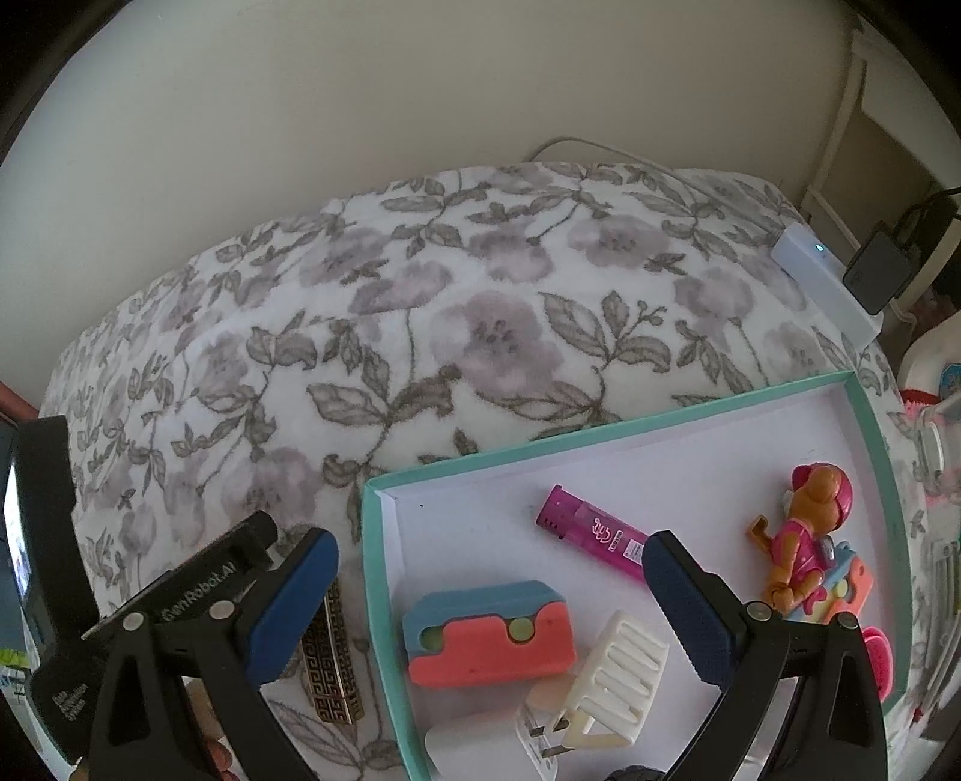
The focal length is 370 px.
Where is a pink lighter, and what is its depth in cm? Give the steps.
Position in the image: (592, 529)
Edge pixels: (587, 554), (609, 514)
Apparent span = sqrt((609 - 587)^2 + (554 - 514)^2) = 46 px
True span ≈ 2.0 cm
Depth = focal length * true span / apparent span = 370 * 2.0 / 46 = 16.1 cm
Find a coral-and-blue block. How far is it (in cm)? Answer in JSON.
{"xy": [490, 637], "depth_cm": 13.2}
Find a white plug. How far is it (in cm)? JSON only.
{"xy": [529, 733], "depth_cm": 10.7}
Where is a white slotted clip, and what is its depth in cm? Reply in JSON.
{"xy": [618, 672], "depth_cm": 10.0}
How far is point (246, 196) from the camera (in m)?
0.293
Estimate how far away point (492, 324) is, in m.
0.213
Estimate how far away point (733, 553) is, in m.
0.147
